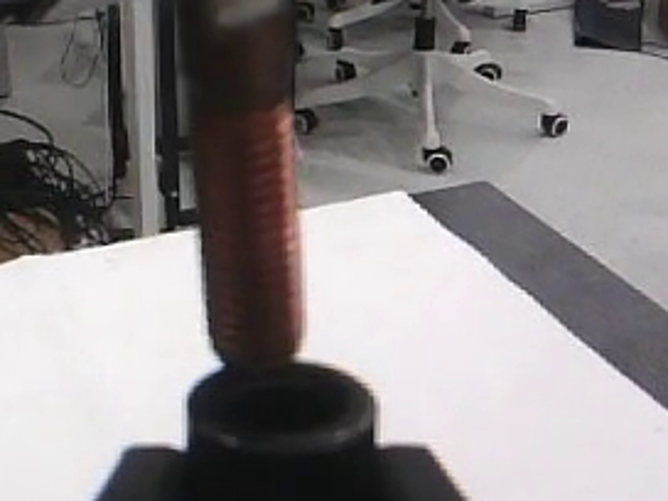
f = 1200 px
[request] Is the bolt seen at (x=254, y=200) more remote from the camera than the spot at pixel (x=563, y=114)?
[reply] No
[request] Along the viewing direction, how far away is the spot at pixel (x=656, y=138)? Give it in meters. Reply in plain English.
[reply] The spot at pixel (x=656, y=138) sits about 2.8 m away.
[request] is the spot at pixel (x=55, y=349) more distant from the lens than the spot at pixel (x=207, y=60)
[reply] Yes
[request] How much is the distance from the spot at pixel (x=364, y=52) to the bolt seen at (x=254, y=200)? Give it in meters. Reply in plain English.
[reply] They're about 3.0 m apart.
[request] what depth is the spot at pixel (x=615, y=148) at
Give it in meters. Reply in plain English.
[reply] Close to 2.7 m.
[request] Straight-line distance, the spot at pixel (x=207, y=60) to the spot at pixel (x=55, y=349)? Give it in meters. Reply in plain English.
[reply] Around 0.6 m.
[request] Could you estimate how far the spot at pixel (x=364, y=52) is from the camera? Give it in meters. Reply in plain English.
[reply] Close to 3.1 m.
